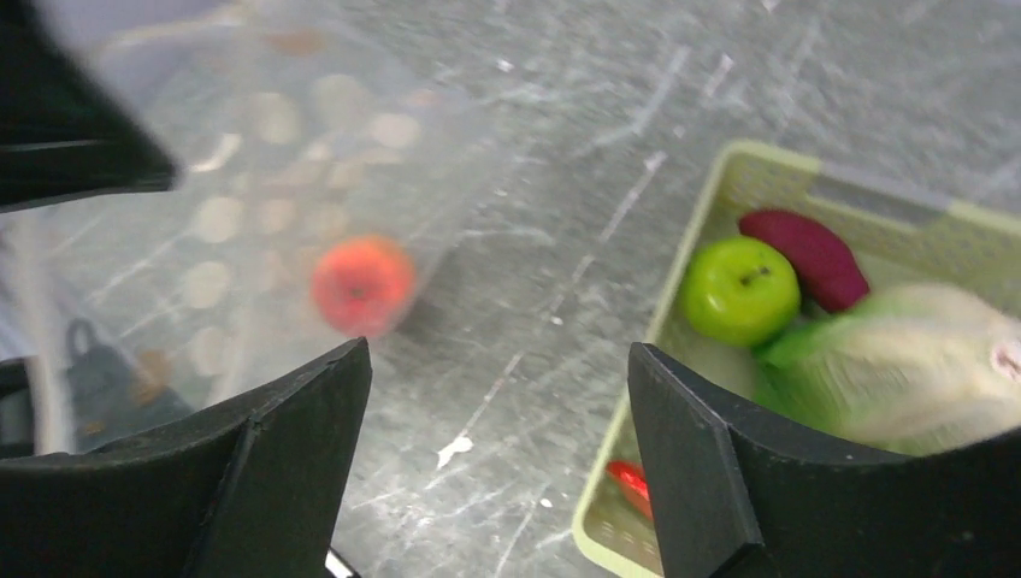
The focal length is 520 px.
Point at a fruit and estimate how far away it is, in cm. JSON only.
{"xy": [738, 285], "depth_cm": 35.0}
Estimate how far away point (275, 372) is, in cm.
46.4
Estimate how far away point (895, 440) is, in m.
0.253
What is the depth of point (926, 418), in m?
0.235
